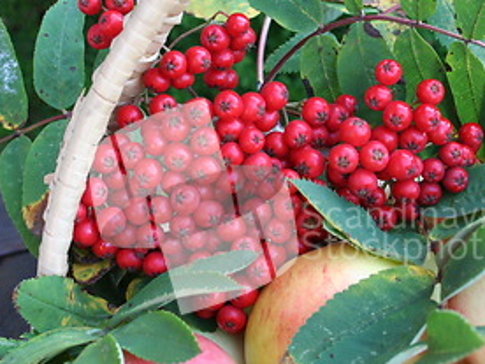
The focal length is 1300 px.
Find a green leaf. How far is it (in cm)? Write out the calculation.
Pixel: (359, 310)
Opposite edges: (289, 352), (426, 269)
Size in the image = sqrt((426 - 289)^2 + (352 - 269)^2) = 160 px
Physical size: about 5.3 cm
Distance from the camera = focal length * physical size / size in the image = 1300 * 5.3 / 160 = 43.1 cm
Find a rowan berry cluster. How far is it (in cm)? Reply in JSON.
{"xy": [106, 14], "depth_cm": 48.1}
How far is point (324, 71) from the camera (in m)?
0.513
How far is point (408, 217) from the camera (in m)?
0.481
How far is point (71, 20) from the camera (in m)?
0.520
